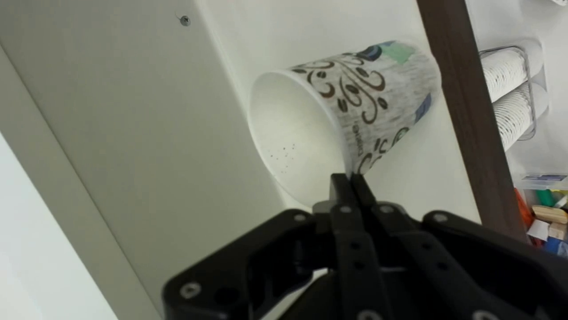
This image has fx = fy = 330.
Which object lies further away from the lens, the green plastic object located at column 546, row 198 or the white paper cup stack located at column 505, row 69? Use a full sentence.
Of the green plastic object located at column 546, row 198 and the white paper cup stack located at column 505, row 69, the more distant from the viewpoint is the green plastic object.

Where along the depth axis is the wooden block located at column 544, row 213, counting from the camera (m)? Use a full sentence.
From the viewpoint of this photo, the wooden block located at column 544, row 213 is 0.862 m away.

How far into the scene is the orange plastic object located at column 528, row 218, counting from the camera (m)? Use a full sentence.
The camera sees the orange plastic object located at column 528, row 218 at a depth of 0.896 m.

